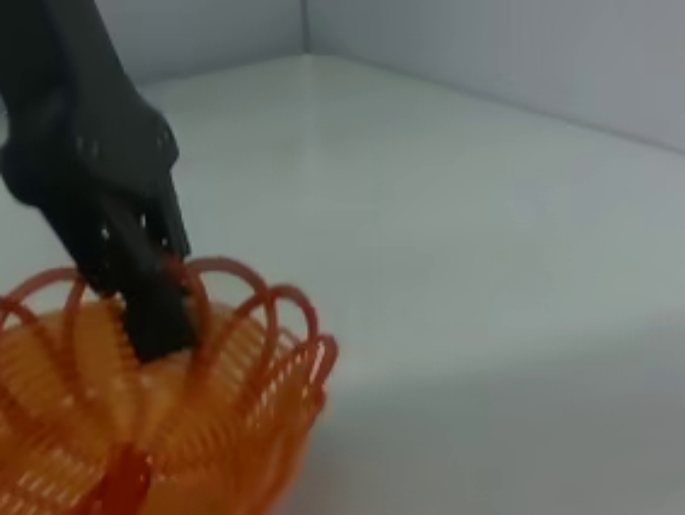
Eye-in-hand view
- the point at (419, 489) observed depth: 42.9 centimeters.
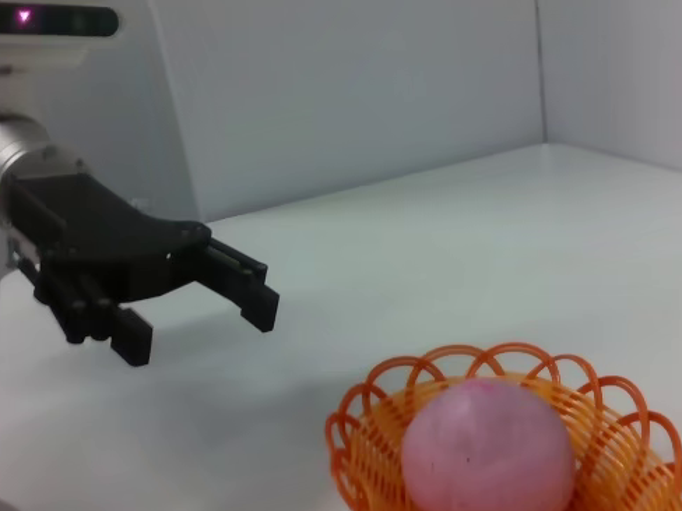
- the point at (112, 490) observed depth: 40.9 centimeters.
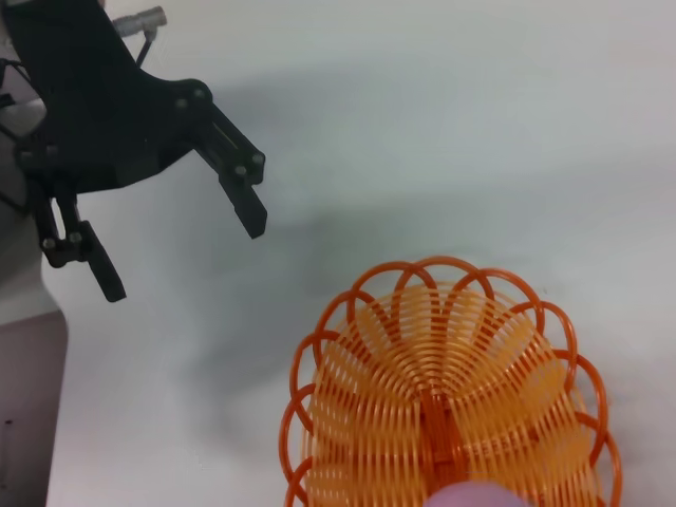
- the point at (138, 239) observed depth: 39.0 centimeters.
